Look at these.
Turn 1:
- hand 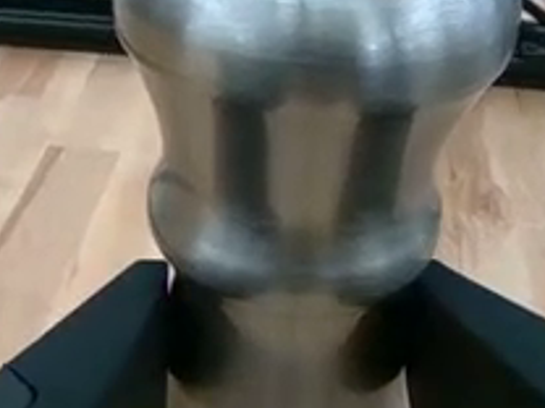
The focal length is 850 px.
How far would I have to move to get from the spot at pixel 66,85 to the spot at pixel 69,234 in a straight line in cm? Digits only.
16.5
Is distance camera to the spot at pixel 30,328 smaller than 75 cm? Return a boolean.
true
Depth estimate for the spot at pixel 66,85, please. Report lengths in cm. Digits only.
56.6
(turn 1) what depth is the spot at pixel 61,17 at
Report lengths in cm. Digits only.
61.0
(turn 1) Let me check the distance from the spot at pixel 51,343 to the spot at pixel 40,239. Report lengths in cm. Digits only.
36.5
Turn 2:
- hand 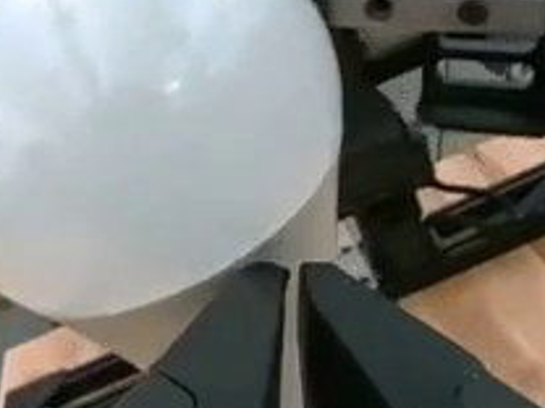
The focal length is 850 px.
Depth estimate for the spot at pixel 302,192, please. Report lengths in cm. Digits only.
12.2
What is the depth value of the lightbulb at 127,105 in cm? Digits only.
11.8
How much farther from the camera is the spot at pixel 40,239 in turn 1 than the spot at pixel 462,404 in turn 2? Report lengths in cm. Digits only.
36.1
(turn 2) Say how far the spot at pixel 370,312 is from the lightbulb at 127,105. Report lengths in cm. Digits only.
4.9
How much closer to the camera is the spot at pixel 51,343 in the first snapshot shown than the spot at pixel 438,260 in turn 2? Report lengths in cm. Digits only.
66.1
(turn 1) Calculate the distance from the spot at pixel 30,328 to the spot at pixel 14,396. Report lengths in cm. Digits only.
32.7
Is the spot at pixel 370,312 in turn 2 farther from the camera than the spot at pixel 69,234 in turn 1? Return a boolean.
false
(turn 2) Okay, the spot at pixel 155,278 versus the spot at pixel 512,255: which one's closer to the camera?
spot at pixel 155,278
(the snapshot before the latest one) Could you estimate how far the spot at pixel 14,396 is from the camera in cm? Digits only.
6.8
